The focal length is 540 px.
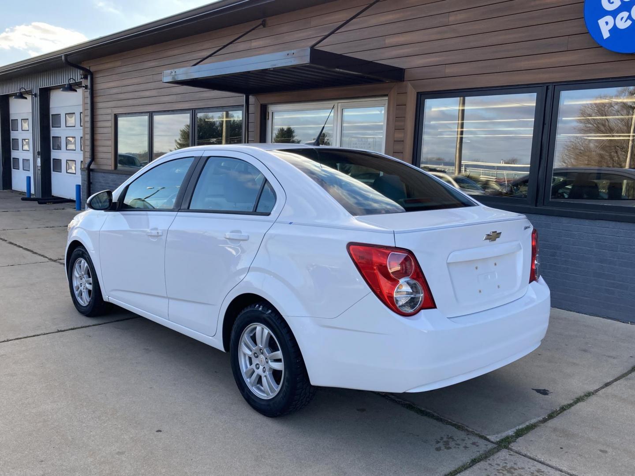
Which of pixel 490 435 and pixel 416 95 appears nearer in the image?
pixel 490 435

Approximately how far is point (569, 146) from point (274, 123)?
193 inches

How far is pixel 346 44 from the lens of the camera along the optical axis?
779 centimetres

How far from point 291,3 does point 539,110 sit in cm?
423

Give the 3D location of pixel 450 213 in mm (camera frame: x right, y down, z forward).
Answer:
(779, -147, 3191)

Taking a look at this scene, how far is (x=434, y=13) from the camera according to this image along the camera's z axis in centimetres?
671

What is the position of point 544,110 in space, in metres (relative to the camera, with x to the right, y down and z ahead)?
(2.43, -1.36, 5.82)

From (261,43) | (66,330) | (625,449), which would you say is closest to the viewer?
(625,449)

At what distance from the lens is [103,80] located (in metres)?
13.1

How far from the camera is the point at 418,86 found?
22.6 feet

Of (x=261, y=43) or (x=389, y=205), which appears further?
(x=261, y=43)

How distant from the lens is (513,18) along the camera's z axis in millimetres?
6000

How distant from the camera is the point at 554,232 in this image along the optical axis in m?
5.75

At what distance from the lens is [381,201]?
3180mm

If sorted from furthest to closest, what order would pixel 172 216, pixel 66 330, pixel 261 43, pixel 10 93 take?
1. pixel 10 93
2. pixel 261 43
3. pixel 66 330
4. pixel 172 216

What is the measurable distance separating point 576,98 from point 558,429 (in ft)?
12.4

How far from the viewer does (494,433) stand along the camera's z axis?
3107 millimetres

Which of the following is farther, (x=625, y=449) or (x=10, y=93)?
(x=10, y=93)

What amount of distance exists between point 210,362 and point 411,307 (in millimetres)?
2016

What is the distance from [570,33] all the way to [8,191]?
59.3 ft

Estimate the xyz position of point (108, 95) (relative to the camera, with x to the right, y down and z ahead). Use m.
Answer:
(-5.03, -3.42, 13.05)

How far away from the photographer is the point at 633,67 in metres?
5.17

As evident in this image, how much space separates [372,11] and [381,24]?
0.24m
